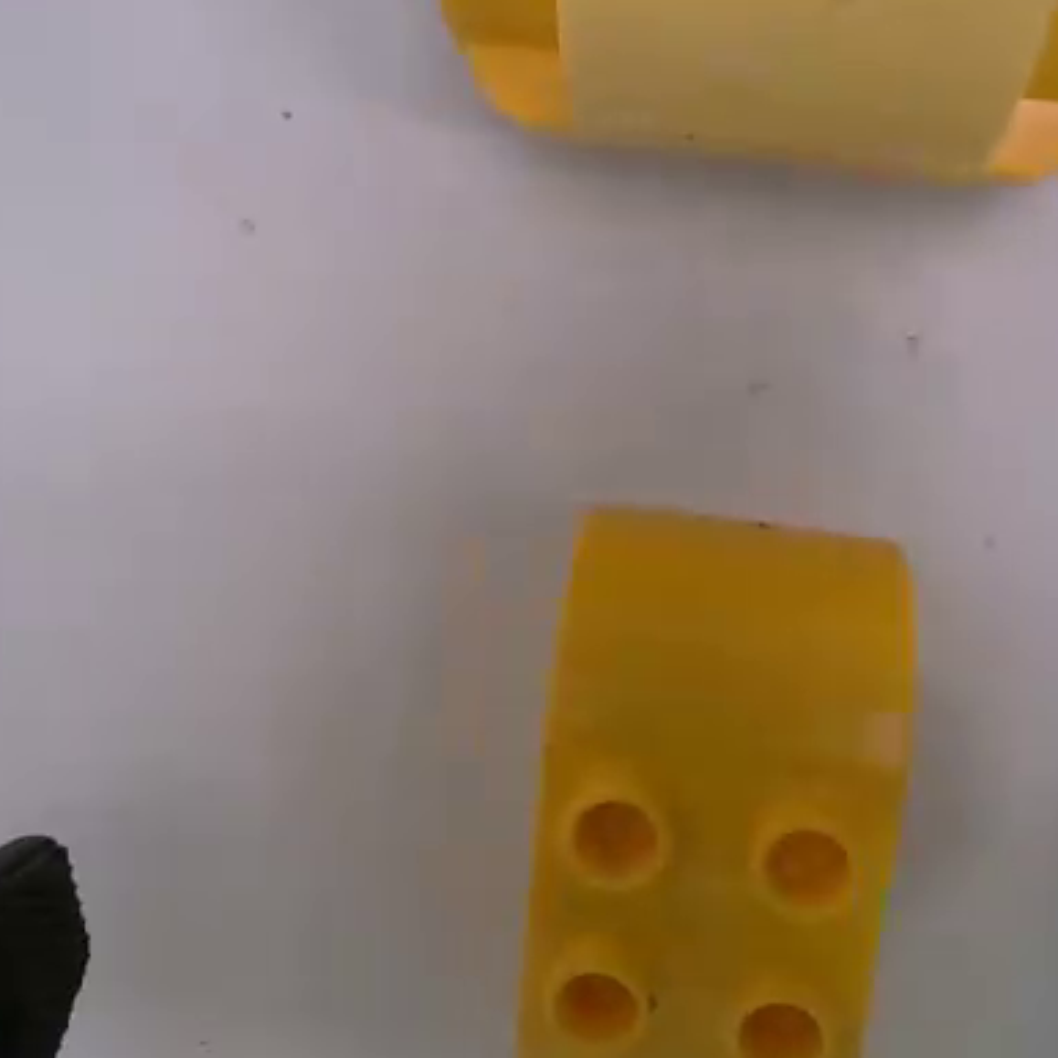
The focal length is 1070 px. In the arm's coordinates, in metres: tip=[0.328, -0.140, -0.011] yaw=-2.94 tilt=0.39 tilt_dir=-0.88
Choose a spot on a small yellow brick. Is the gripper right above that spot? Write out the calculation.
Small yellow brick: at (716, 744)
Where the gripper would land: (601, 892)
Error right in the picture ≈ 0.010 m
Error up in the picture ≈ 0.015 m
Picture right, in the arm's axes = (cos(yaw), sin(yaw)) = (cos(-2.94), sin(-2.94)) = (-0.980, -0.200)
Picture up, in the arm's axes = (-sin(yaw), cos(yaw)) = (0.200, -0.980)
Move = error right × picture right + error up × picture up = 0.010 × (-0.980, -0.200) + 0.015 × (0.200, -0.980) = (-0.007, -0.017) m
New position = tip + move = (0.328, -0.140) + (-0.007, -0.017) = (0.321, -0.157) m
Distance to move = √((-0.007)² + (-0.017)²) = 0.018 m
Lined up (within 0.02 m)? 0.018 < 0.02, so yes
